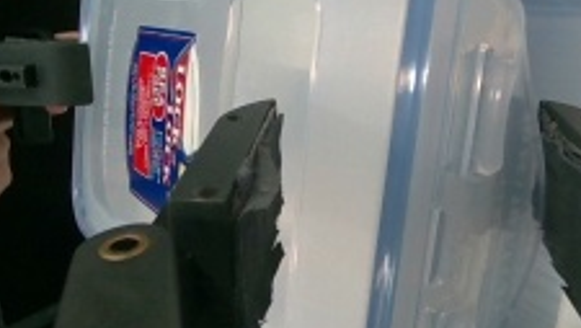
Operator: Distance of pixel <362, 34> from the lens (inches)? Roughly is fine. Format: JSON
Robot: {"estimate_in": 3}
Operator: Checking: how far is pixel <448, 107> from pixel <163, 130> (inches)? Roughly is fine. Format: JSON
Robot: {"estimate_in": 5}
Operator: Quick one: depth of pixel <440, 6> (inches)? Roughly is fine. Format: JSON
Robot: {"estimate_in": 3}
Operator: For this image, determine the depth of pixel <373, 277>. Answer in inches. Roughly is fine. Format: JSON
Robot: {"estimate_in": 3}
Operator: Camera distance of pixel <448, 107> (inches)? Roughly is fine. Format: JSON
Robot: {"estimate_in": 3}
